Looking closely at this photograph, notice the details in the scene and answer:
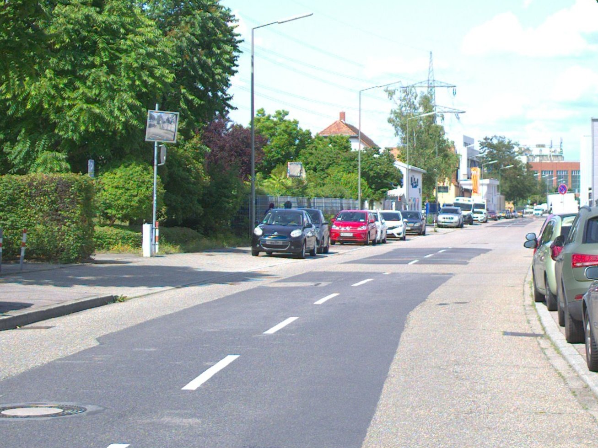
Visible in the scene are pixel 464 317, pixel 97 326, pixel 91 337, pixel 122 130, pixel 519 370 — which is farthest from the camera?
pixel 122 130

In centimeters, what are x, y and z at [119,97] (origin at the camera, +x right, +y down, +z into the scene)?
(-546, -384, 4771)

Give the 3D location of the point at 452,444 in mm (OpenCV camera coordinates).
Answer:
(1036, 1478, 10561)

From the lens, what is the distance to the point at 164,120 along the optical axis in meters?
46.4

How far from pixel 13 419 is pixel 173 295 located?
1721 centimetres

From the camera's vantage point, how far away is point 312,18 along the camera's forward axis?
60179 millimetres

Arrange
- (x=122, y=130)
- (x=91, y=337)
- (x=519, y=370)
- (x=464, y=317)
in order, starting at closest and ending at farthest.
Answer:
1. (x=519, y=370)
2. (x=91, y=337)
3. (x=464, y=317)
4. (x=122, y=130)

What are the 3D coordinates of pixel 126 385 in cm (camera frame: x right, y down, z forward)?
(-148, 138, 1352)

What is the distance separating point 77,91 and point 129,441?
125 ft

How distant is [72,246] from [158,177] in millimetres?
9084

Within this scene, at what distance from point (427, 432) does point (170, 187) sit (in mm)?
37151

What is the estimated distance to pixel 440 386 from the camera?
546 inches

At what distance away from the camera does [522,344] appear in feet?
60.9

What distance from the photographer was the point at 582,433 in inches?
440

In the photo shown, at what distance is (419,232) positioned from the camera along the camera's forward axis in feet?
259

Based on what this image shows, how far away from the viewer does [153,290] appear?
2979 cm

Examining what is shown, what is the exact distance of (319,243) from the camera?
49042 millimetres

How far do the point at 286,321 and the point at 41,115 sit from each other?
29.6m

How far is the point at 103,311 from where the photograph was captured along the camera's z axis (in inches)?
957

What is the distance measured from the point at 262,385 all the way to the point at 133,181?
1358 inches

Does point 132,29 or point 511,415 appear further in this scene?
point 132,29

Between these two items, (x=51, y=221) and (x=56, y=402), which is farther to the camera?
(x=51, y=221)
